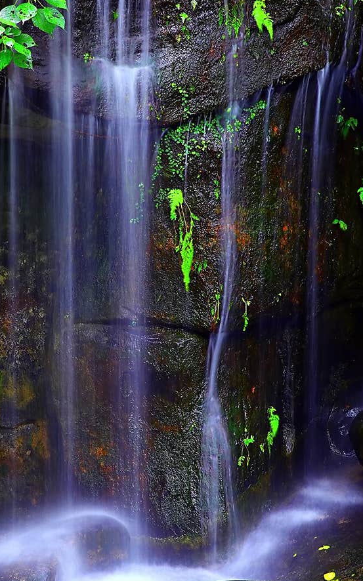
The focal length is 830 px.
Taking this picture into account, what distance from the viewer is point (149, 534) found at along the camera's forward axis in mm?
6077

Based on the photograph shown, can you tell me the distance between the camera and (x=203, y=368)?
5980mm

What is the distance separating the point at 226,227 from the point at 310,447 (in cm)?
246

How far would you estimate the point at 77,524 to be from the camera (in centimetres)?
594

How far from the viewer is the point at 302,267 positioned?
662 centimetres

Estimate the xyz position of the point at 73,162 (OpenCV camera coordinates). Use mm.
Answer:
(-820, -961, 6303)

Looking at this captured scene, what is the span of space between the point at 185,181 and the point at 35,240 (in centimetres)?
174

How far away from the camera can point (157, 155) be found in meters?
5.91

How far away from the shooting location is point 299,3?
592 cm

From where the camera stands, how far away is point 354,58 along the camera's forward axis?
22.1 ft

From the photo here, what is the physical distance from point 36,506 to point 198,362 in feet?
6.50

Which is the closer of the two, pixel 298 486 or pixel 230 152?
pixel 230 152

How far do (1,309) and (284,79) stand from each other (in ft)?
9.62

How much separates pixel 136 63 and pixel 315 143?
163 cm

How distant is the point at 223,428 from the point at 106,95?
2.53 meters

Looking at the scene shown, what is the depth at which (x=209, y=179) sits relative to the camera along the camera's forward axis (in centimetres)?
588

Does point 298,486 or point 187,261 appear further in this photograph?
point 298,486

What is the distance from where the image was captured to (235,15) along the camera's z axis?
578cm

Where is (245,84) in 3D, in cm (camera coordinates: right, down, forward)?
(44, -142, 587)

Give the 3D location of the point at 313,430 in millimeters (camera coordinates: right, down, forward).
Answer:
(1184, 1257, 7376)

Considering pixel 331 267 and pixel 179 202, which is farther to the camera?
pixel 331 267
